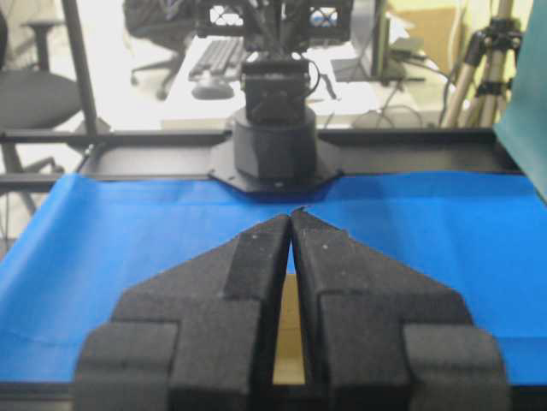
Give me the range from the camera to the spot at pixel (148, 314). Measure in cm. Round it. 8
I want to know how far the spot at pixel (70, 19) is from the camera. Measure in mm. 692
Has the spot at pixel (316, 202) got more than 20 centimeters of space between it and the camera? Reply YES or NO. YES.
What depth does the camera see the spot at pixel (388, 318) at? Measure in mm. 83
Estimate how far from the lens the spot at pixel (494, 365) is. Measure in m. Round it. 0.08
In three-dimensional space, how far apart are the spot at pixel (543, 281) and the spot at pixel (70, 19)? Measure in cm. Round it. 61
